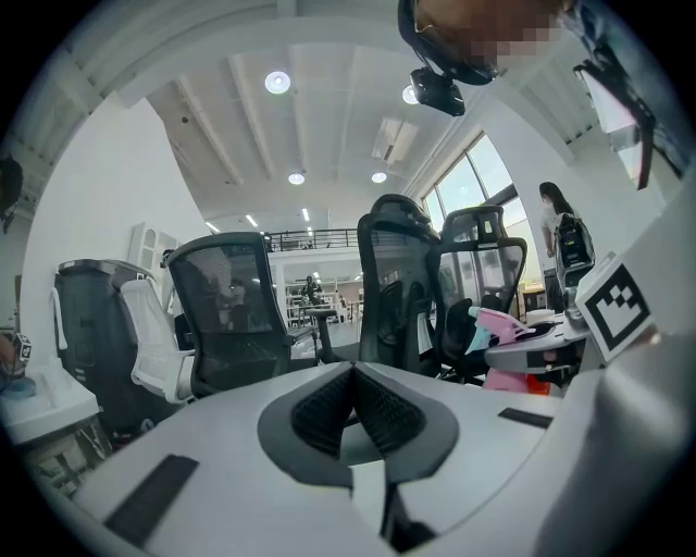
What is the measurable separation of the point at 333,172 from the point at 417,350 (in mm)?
5922

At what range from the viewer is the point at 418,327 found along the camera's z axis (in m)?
0.594

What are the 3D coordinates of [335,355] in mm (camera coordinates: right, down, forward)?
(-65, 343, 721)

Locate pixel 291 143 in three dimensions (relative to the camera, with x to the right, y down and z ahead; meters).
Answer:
(-1.691, -4.059, 3.854)

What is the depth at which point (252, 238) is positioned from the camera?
0.434m

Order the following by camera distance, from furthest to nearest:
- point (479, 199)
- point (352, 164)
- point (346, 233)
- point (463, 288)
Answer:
1. point (346, 233)
2. point (352, 164)
3. point (479, 199)
4. point (463, 288)

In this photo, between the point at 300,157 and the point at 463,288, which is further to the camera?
the point at 300,157

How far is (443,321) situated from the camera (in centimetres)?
77.7

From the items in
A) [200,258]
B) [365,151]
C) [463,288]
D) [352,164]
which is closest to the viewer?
[200,258]

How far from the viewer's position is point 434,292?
2.412 ft

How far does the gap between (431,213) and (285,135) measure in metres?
5.101

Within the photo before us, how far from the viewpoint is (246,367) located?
0.519 metres

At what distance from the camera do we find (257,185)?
4.808 meters

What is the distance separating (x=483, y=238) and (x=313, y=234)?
5608mm

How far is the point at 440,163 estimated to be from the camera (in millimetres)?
3500

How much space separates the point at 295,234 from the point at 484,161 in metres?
6.011

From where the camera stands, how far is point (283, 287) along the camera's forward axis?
5.033 meters

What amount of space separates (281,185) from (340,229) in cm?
261.3

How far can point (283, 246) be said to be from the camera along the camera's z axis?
5477 mm

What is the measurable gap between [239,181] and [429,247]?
653.6 cm

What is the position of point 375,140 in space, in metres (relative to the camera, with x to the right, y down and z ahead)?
(0.696, -3.752, 3.591)

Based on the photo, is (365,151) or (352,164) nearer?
(365,151)

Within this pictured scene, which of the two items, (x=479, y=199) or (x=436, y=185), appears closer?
(x=479, y=199)
